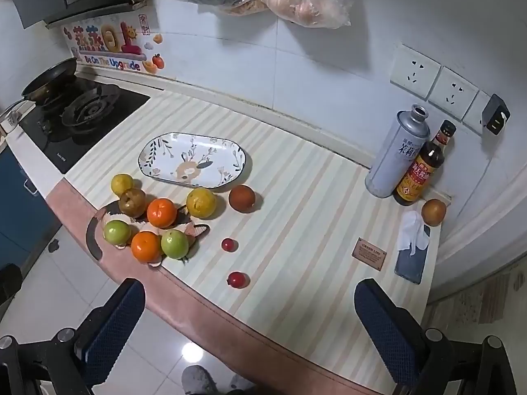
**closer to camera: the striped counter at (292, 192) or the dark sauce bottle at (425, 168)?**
The dark sauce bottle.

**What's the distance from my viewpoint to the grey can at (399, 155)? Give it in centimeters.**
44.6cm.

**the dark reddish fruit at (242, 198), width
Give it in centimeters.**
5.7cm.

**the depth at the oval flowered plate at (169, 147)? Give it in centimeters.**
64.2cm.

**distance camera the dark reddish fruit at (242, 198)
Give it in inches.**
20.1in.

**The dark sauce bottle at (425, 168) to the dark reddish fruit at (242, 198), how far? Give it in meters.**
0.399m.

